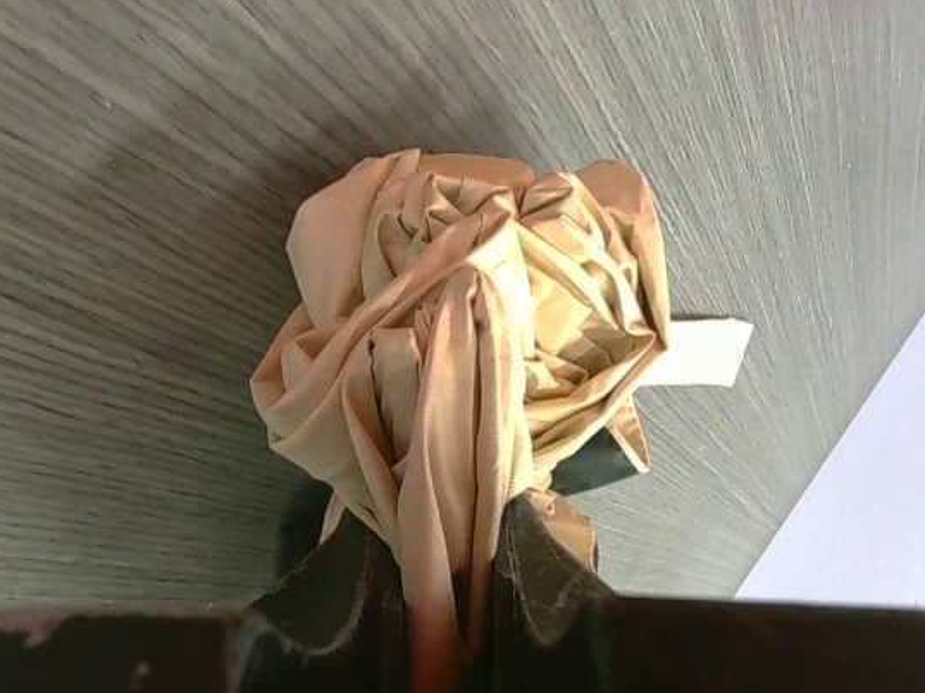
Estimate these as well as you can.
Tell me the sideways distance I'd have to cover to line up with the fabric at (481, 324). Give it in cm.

right 0.6 centimetres

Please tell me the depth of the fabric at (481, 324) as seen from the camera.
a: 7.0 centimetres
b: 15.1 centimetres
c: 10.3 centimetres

c

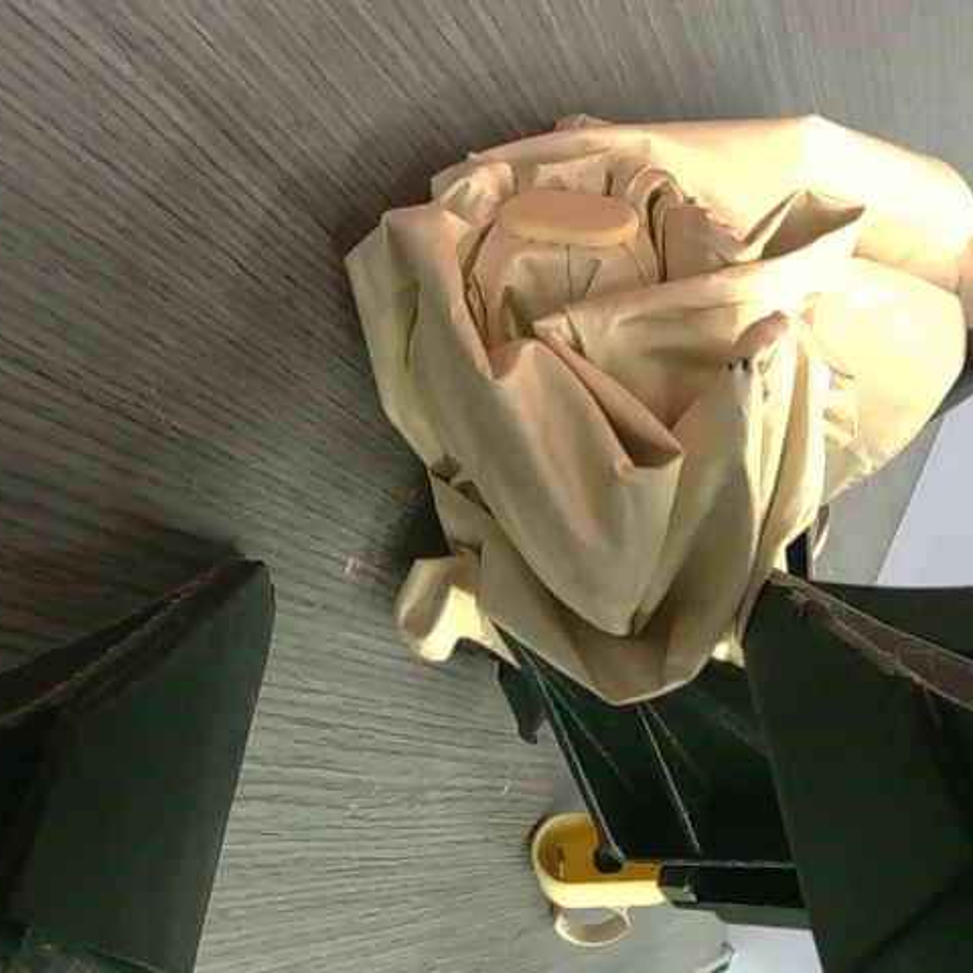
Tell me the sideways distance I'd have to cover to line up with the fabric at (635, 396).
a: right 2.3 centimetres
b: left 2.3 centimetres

a

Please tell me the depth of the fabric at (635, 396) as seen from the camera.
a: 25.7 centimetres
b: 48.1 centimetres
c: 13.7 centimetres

c

